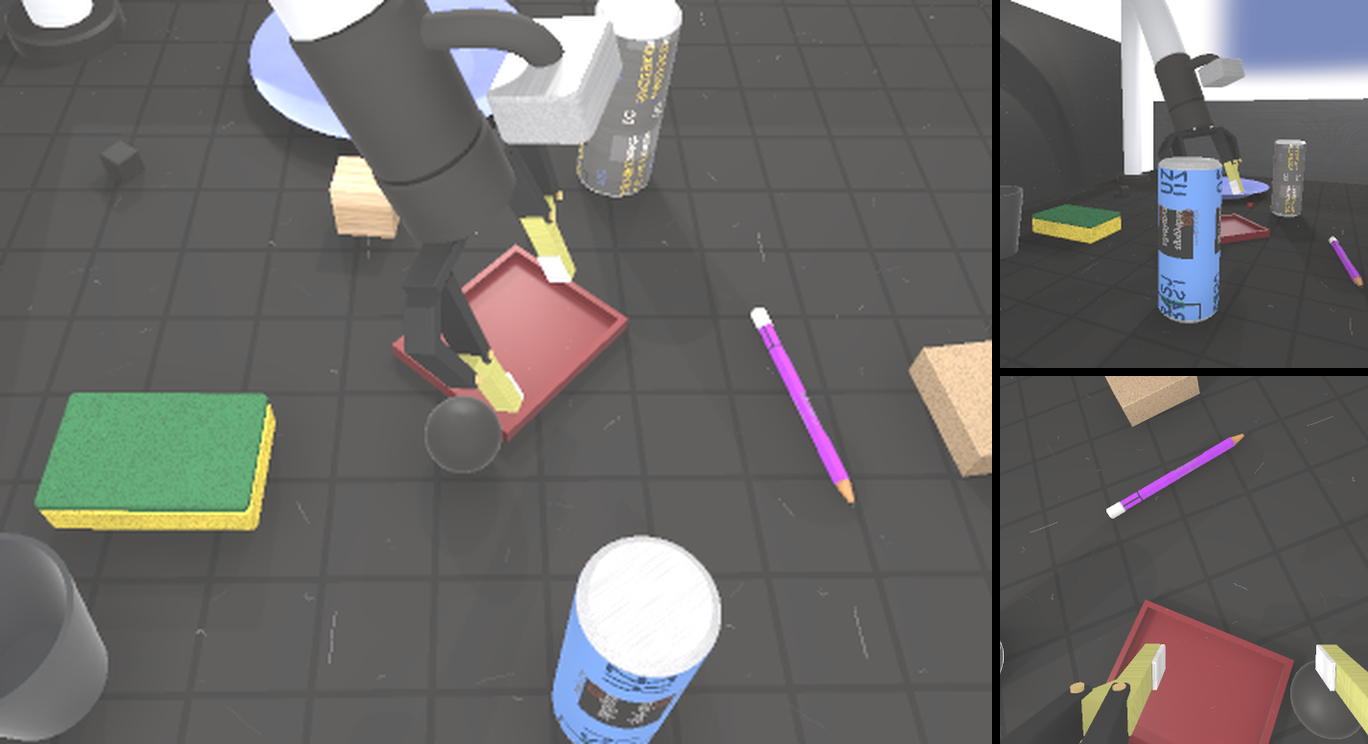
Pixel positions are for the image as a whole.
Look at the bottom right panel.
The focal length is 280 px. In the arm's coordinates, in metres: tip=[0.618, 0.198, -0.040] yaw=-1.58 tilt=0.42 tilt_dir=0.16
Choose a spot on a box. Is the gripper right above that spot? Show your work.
Box: at (1150, 394)
Spot straight below the gripper: (1240, 654)
Error right in the picture ≈ -0.076 m
Error up in the picture ≈ 0.225 m
Picture right, in the arm's axes = (cos(yaw), sin(yaw)) = (cos(-1.58), sin(-1.58)) = (-0.009, -1.000)
Picture up, in the arm's axes = (-sin(yaw), cos(yaw)) = (1.000, -0.009)
Move = error right · picture right + error up · picture up = -0.076 · (-0.009, -1.000) + 0.225 · (1.000, -0.009) = (0.226, 0.074) m
New position = tip + move = (0.618, 0.198) + (0.226, 0.074) = (0.844, 0.272) m
Distance to move = √(0.226² + 0.074²) = 0.238 m
Lined up (within 0.02 m)? 0.238 ≥ 0.02, so no
